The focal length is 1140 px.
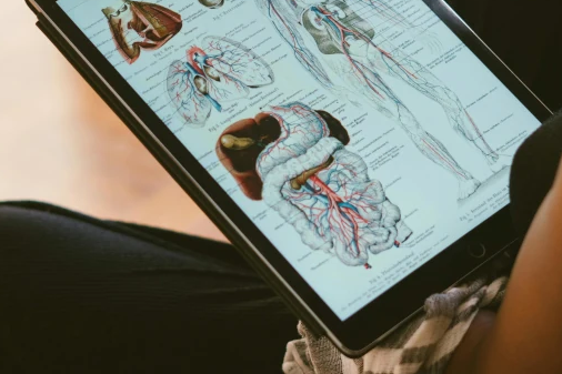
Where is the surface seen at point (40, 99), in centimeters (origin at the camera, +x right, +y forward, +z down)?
(-36, 173, -13)

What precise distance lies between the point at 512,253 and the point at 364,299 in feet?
0.36

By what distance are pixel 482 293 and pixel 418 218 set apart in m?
0.06

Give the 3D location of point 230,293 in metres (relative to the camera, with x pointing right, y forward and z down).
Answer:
(-0.04, 0.84, 0.08)

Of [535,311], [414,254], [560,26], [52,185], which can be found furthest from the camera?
[52,185]

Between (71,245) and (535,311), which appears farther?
(71,245)

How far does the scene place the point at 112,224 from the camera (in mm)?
916

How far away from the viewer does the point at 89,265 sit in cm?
85

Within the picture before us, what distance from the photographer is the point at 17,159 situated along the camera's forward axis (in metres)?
1.65

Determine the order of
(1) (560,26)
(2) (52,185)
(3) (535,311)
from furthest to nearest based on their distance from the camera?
(2) (52,185) > (1) (560,26) > (3) (535,311)

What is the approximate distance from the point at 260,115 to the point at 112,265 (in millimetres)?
208

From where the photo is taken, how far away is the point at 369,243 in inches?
26.7

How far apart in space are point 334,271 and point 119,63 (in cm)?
19

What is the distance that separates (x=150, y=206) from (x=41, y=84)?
1.01ft

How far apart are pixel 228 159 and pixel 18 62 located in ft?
3.84

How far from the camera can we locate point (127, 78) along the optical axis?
71cm

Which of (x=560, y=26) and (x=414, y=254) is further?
(x=560, y=26)

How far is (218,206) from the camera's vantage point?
68 centimetres

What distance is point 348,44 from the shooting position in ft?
2.42

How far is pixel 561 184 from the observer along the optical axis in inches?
21.0

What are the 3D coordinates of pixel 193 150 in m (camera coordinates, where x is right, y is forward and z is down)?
(-0.05, 0.69, -0.02)

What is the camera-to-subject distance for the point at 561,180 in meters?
0.53

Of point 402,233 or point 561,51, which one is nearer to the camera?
point 402,233
